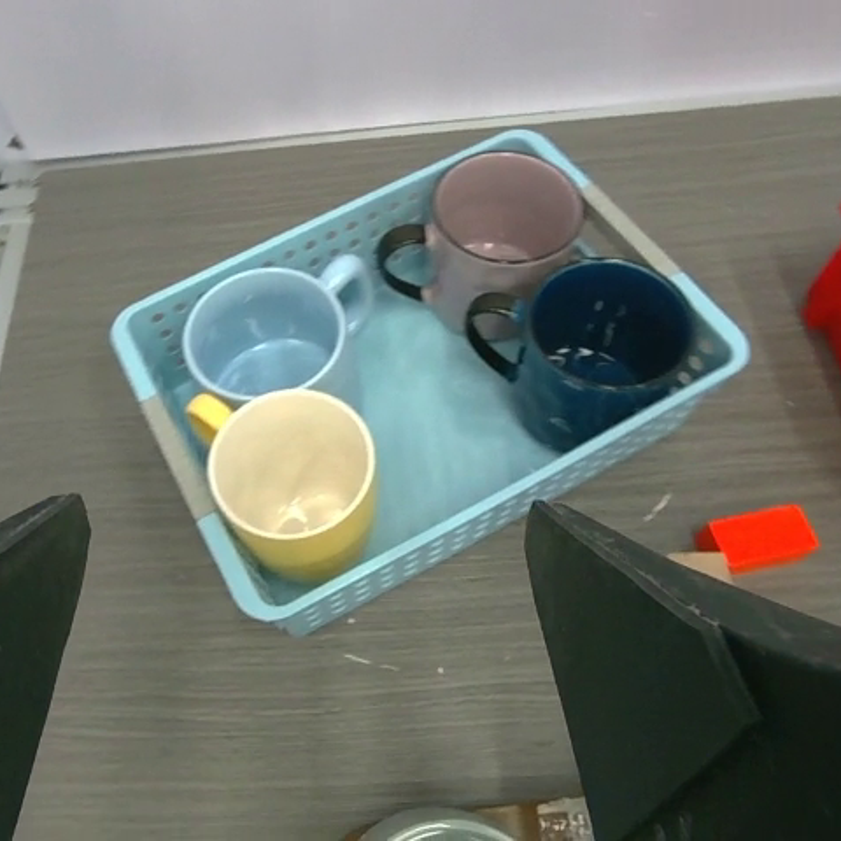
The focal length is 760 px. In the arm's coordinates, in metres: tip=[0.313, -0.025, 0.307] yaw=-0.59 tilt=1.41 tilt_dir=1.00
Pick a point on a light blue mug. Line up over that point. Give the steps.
Light blue mug: at (272, 323)
Going straight down, the gripper lands at: (365, 740)
Gap right in the image ≈ -0.046 m
Gap up in the image ≈ 0.228 m
Image right, in the arm's axes = (cos(yaw), sin(yaw)) = (cos(-0.59), sin(-0.59)) = (0.831, -0.556)
Image up, in the arm's axes = (-sin(yaw), cos(yaw)) = (0.556, 0.831)
Move = gap right · image right + gap up · image up = -0.046 · (0.831, -0.556) + 0.228 · (0.556, 0.831) = (0.089, 0.215) m
Goal = tip + move = (0.313, -0.025) + (0.089, 0.215) = (0.402, 0.190) m
Length of the move = √(0.089² + 0.215²) = 0.233 m
Lined up before moving (within 0.02 m)? 0.233 ≥ 0.02, so no
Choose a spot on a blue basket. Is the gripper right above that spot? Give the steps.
Blue basket: at (463, 468)
Going straight down, the gripper lands at: (365, 740)
Gap right in the image ≈ 0.065 m
Gap up in the image ≈ 0.153 m
Image right, in the arm's axes = (cos(yaw), sin(yaw)) = (cos(-0.59), sin(-0.59)) = (0.831, -0.556)
Image up, in the arm's axes = (-sin(yaw), cos(yaw)) = (0.556, 0.831)
Move = gap right · image right + gap up · image up = 0.065 · (0.831, -0.556) + 0.153 · (0.556, 0.831) = (0.139, 0.091) m
Goal = tip + move = (0.313, -0.025) + (0.139, 0.091) = (0.452, 0.066) m
Length of the move = √(0.139² + 0.091²) = 0.166 m
Lined up (within 0.02 m)? 0.166 ≥ 0.02, so no
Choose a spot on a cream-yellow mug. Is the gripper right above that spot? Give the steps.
Cream-yellow mug: at (293, 465)
Going straight down, the gripper lands at: (365, 740)
Gap right in the image ≈ -0.028 m
Gap up in the image ≈ 0.116 m
Image right, in the arm's axes = (cos(yaw), sin(yaw)) = (cos(-0.59), sin(-0.59)) = (0.831, -0.556)
Image up, in the arm's axes = (-sin(yaw), cos(yaw)) = (0.556, 0.831)
Move = gap right · image right + gap up · image up = -0.028 · (0.831, -0.556) + 0.116 · (0.556, 0.831) = (0.041, 0.112) m
Goal = tip + move = (0.313, -0.025) + (0.041, 0.112) = (0.354, 0.087) m
Length of the move = √(0.041² + 0.112²) = 0.119 m
Lined up (within 0.02 m)? 0.119 ≥ 0.02, so no
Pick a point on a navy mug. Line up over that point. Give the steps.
Navy mug: at (608, 316)
Going straight down, the gripper lands at: (365, 740)
Gap right in the image ≈ 0.153 m
Gap up in the image ≈ 0.221 m
Image right, in the arm's axes = (cos(yaw), sin(yaw)) = (cos(-0.59), sin(-0.59)) = (0.831, -0.556)
Image up, in the arm's axes = (-sin(yaw), cos(yaw)) = (0.556, 0.831)
Move = gap right · image right + gap up · image up = 0.153 · (0.831, -0.556) + 0.221 · (0.556, 0.831) = (0.250, 0.099) m
Goal = tip + move = (0.313, -0.025) + (0.250, 0.099) = (0.563, 0.074) m
Length of the move = √(0.250² + 0.099²) = 0.269 m
Lined up before moving (within 0.02 m)? 0.269 ≥ 0.02, so no
